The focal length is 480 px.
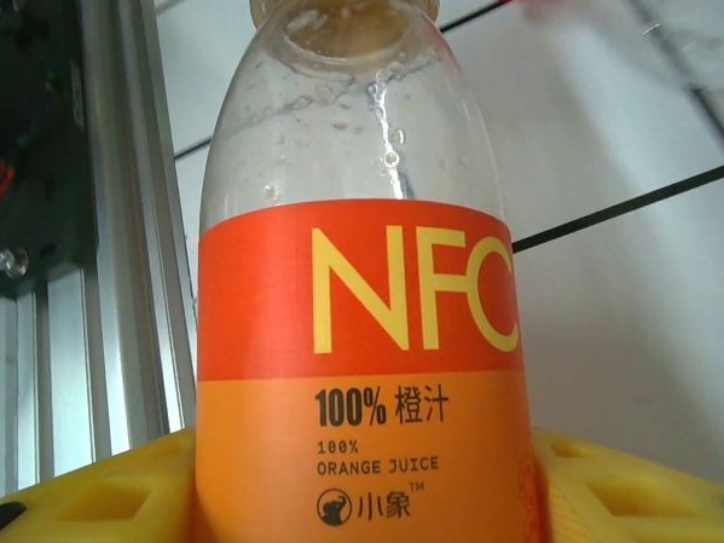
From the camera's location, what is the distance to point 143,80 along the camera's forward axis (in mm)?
248

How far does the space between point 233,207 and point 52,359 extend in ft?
0.61

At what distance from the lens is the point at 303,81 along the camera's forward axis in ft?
0.25

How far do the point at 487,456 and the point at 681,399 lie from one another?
0.10 m

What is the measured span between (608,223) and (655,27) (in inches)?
2.96

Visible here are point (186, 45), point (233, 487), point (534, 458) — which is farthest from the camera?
point (186, 45)

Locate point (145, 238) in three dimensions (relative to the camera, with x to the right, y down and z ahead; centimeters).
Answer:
(-9.9, -1.5, 21.7)

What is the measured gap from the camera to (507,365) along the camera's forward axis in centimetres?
7.0

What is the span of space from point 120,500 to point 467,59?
0.18 m

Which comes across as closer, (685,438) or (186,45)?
(685,438)

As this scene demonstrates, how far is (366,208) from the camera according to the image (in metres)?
0.07

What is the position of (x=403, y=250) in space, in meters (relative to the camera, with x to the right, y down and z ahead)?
(0.006, -0.003, 0.065)

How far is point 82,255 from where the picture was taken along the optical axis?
0.719 feet

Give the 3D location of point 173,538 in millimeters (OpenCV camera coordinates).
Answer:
(-27, 39, 68)

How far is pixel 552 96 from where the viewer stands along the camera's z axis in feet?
0.56

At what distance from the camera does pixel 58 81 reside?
25.4 cm

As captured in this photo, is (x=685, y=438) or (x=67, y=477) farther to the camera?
(x=685, y=438)

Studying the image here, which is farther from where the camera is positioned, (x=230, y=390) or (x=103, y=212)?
(x=103, y=212)

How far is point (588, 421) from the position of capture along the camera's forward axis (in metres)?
0.14

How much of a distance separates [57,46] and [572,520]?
32.6 centimetres

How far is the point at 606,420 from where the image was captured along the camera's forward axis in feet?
0.45

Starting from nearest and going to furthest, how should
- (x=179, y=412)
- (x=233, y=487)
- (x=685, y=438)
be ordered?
(x=233, y=487) → (x=685, y=438) → (x=179, y=412)

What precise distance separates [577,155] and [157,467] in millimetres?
155
